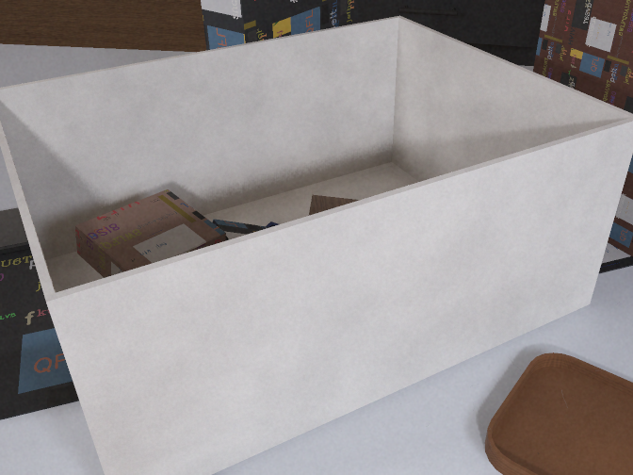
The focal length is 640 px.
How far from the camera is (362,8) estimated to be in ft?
4.907

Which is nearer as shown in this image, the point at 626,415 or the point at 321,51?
the point at 626,415

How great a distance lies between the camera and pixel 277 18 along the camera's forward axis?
25.21 inches

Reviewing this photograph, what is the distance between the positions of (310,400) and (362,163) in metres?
0.370

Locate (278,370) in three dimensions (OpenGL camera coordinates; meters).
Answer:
(-0.023, -0.082, -0.396)

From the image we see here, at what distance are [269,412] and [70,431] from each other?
14.8 centimetres

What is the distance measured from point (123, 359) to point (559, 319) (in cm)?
35.9

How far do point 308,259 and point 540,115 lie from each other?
10.80 inches

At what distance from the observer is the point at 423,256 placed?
1.341ft

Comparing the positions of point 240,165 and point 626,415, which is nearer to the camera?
point 626,415

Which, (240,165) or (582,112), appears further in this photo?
(240,165)

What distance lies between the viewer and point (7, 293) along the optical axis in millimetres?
574

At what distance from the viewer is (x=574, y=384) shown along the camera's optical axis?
469 millimetres

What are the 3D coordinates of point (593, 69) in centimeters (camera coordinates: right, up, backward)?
(24.7, 15.0, -57.0)

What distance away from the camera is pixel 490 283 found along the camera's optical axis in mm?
458

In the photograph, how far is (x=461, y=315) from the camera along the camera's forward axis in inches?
18.14

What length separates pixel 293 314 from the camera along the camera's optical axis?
37.8 centimetres
